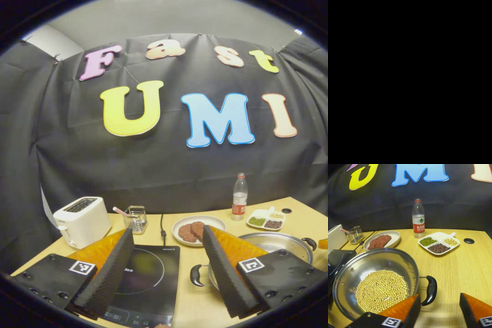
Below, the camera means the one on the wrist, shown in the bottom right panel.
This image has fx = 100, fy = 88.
viewer distance to the pot @ (376, 282) (centimetres)	27
foreground pick, pixel (481, 194) vs pixel (402, 216)	pixel (481, 194)
range pixel (452, 193) to the pot @ (376, 282) (centimetres)	57
3D dist pixel (481, 194) to pixel (402, 216) (centimetres)	49
depth to pixel (469, 286) (centimetres)	21
pixel (428, 255) distance from viewpoint (centimetres)	36
depth of pixel (429, 258) (centimetres)	35
